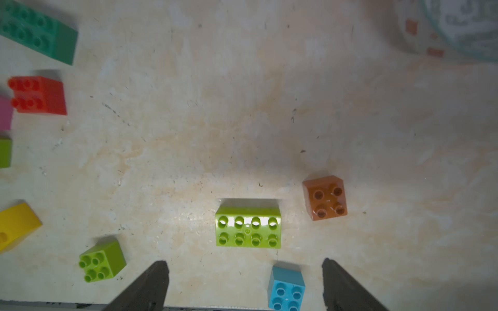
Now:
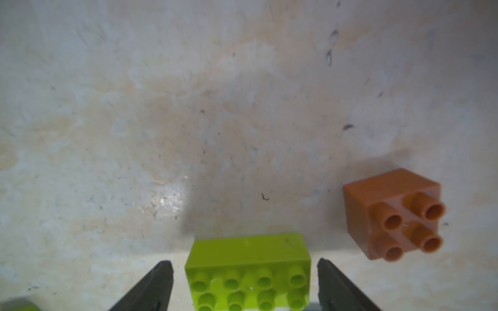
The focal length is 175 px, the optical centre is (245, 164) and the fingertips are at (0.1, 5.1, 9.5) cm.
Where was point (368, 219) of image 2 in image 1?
[310, 196]
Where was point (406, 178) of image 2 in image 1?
[331, 178]
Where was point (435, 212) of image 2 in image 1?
[338, 192]
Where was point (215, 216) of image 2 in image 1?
[233, 193]
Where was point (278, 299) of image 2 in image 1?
[262, 241]
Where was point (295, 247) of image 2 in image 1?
[274, 212]
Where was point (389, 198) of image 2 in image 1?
[318, 184]
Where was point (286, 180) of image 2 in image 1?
[272, 176]
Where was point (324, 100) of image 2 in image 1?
[291, 138]
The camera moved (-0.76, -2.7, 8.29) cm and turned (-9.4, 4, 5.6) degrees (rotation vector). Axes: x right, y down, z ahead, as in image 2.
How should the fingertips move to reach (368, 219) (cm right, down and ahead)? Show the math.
Same point in image 1: (310, 196)
Lens distortion: small
Without the rotation = (310, 196) rotated by (9.4, -4, -5.6) degrees = (297, 161)
Disparity in x = 297 - 368 = -71 px
Pixels from centre = 297 - 245 = 52 px
Depth = (focal length * move right - pixels from centre * move ahead) / disparity = (175 * (-0.76) - 52 * 8.29) / (-71) = (-133 - 431.08) / (-71) = -564.08 / (-71) = 7.9 cm
Right of the camera ≈ 5.6 cm
Down from the camera ≈ 2.3 cm
Offset = (right, down, depth) - fingertips = (5.6, 2.3, 7.9) - (0.1, 5.1, 9.5) = (5.5, -2.8, -1.6) cm
If I closed now, would that point be between the fingertips? no
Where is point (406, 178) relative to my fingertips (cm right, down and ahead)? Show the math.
Same point in image 1: (331, 178)
Lens distortion: small
Without the rotation = (331, 178) rotated by (9.4, -4, -5.6) degrees = (316, 142)
Disparity in x = 316 - 406 = -90 px
Pixels from centre = 316 - 245 = 71 px
Depth = (focal length * move right - pixels from centre * move ahead) / disparity = (175 * (-0.76) - 71 * 8.29) / (-90) = (-133 - 588.59) / (-90) = -721.59 / (-90) = 8.0 cm
Right of the camera = (x - centre x) * depth / focal length = (406 - 245) * 8.0 / 175 = 7.4 cm
Down from the camera = (y - centre y) * depth / focal length = (178 - 164) * 8.0 / 175 = 0.6 cm
Offset = (right, down, depth) - fingertips = (7.4, 0.6, 8.0) - (0.1, 5.1, 9.5) = (7.3, -4.5, -1.5) cm
If I closed now, would that point be between the fingertips? no
